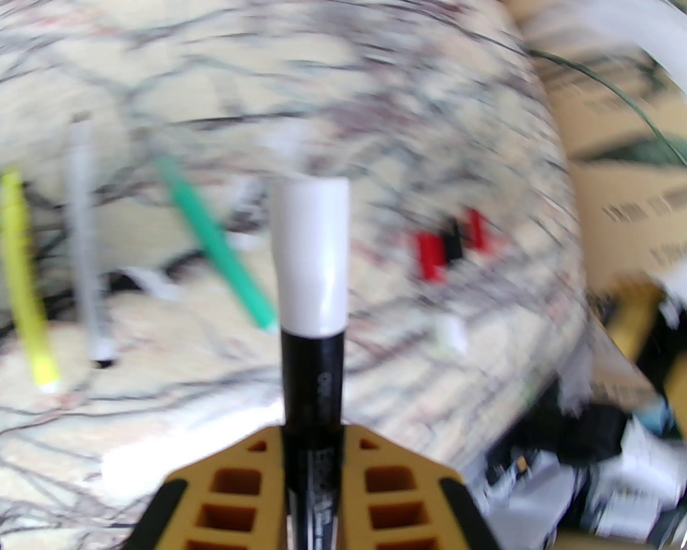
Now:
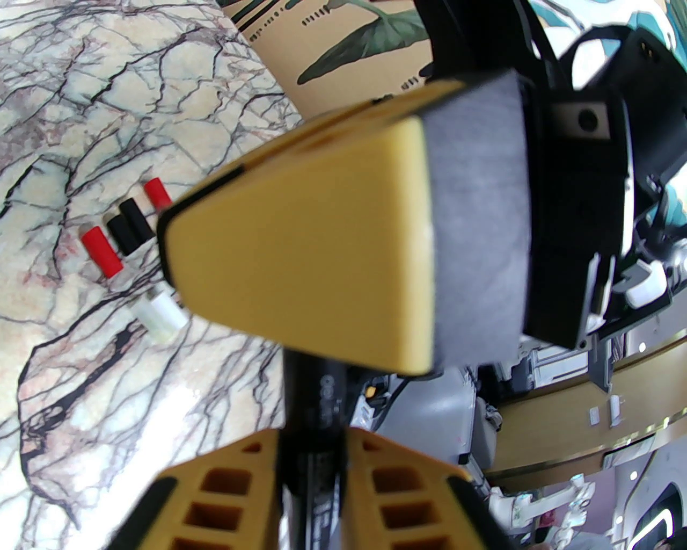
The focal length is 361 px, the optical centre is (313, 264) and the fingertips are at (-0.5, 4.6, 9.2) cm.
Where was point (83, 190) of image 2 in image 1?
[421, 190]
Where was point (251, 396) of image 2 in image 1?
[462, 426]
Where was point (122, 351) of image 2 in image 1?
[403, 347]
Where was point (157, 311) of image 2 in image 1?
[443, 326]
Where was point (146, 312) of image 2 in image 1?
[436, 323]
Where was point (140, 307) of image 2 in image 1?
[435, 317]
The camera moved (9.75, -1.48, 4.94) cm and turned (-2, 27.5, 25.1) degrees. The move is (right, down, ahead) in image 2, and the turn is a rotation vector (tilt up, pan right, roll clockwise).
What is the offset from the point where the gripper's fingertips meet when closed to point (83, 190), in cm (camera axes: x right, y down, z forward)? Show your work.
Match in image 1: (421, 190)
Lens distortion: too large to triangulate
Estimated depth ≈ 23.1 cm
Right of the camera ≈ -17.9 cm
Down from the camera ≈ -5.7 cm
From the fingertips = (right, down, depth) - fingertips = (-17.9, -5.7, 23.1) - (-0.5, 4.6, 9.2) = (-17.4, -10.3, 13.9) cm
Is that point where the fingertips would close? no
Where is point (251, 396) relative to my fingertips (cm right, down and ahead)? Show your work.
Match in image 1: (462, 426)
Lens distortion: too large to triangulate
Estimated depth ≈ 30.4 cm
Right of the camera ≈ -5.5 cm
Down from the camera ≈ 11.9 cm
From the fingertips = (right, down, depth) - fingertips = (-5.5, 11.9, 30.4) - (-0.5, 4.6, 9.2) = (-5.0, 7.3, 21.2) cm
Is that point where the fingertips would close? no
